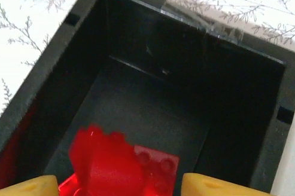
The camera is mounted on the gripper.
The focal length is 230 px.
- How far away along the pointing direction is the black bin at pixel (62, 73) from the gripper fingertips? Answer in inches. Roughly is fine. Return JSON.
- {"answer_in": 2}
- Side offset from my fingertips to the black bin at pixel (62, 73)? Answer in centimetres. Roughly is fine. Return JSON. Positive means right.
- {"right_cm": -3}
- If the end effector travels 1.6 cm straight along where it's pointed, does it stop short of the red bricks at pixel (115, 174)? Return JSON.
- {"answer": true}
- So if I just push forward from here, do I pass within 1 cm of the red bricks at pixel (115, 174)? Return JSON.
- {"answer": false}
